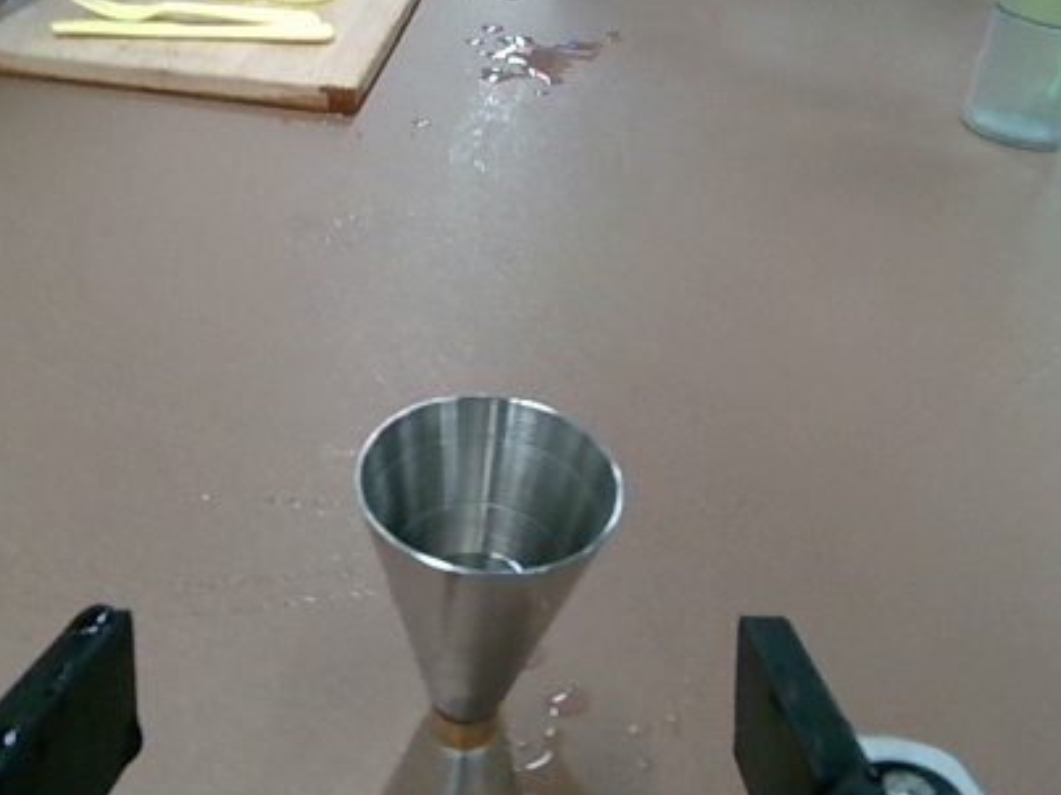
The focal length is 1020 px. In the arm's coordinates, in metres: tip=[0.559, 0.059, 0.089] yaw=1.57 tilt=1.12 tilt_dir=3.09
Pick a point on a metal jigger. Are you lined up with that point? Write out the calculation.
Metal jigger: at (491, 501)
Where the gripper would land if lowered straight down: (439, 633)
Offset right in the image ≈ 0.009 m
Offset up in the image ≈ 0.036 m
Image right, in the arm's axes = (cos(yaw), sin(yaw)) = (cos(1.57), sin(1.57)) = (0.001, 1.000)
Image up, in the arm's axes = (-sin(yaw), cos(yaw)) = (-1.000, 0.001)
Move = offset right × image right + offset up × image up = 0.009 × (0.001, 1.000) + 0.036 × (-1.000, 0.001) = (-0.036, 0.009) m
Target = tip + move = (0.559, 0.059) + (-0.036, 0.009) = (0.523, 0.068) m
Length of the move = √((-0.036)² + 0.009²) = 0.037 m
Lined up (within 0.02 m)? 0.037 ≥ 0.02, so no
